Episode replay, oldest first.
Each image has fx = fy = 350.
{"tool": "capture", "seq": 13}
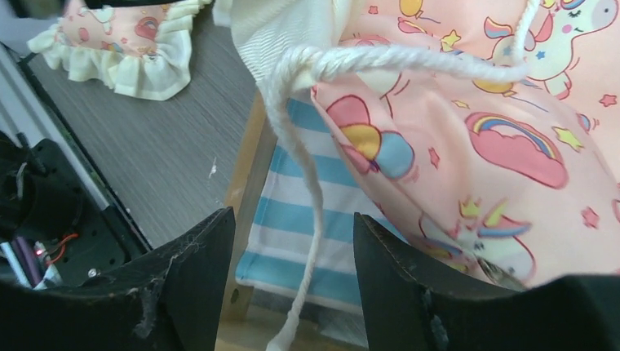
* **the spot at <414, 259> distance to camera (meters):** 0.095
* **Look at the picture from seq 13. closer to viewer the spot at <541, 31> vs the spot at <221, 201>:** spot at <541, 31>
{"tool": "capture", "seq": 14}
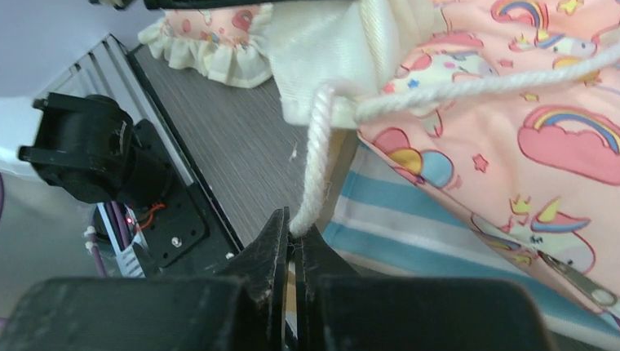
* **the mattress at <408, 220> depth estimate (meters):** 0.225
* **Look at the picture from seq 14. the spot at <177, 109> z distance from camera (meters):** 0.463
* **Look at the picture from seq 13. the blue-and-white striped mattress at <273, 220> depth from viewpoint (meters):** 0.240
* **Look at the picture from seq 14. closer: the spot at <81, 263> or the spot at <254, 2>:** spot at <254, 2>
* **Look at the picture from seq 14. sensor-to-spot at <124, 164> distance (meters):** 0.321
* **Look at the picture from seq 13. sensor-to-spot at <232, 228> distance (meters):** 0.141
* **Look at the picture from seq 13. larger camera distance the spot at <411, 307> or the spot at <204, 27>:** spot at <204, 27>
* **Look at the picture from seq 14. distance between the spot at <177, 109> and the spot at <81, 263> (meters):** 0.225
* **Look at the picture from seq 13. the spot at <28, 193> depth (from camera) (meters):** 0.307
